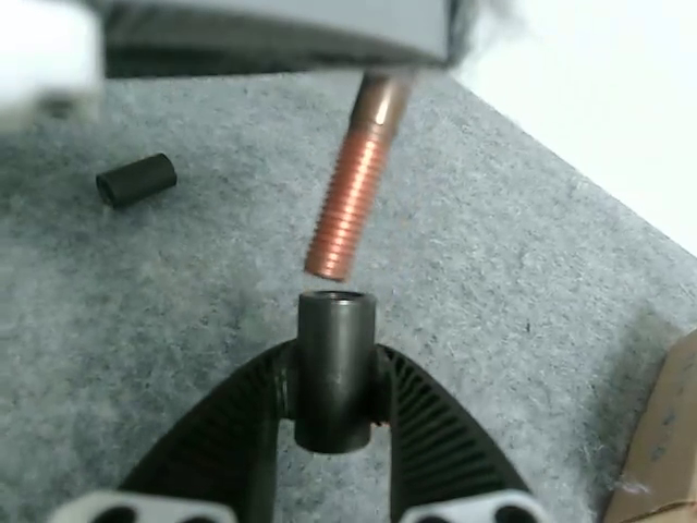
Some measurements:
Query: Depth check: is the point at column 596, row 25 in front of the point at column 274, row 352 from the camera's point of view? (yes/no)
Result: No.
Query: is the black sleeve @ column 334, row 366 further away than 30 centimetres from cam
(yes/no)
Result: No.
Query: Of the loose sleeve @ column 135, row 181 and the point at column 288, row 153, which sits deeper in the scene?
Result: The point at column 288, row 153.
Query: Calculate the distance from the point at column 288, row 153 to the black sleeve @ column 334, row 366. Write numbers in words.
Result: Twenty-two centimetres.
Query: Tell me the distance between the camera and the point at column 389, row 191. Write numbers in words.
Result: Thirty-two centimetres.
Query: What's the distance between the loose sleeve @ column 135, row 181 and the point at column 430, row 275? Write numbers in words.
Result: Sixteen centimetres.
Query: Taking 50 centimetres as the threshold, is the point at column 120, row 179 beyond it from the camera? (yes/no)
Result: No.
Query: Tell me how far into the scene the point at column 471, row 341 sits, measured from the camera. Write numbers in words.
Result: Twenty-six centimetres.
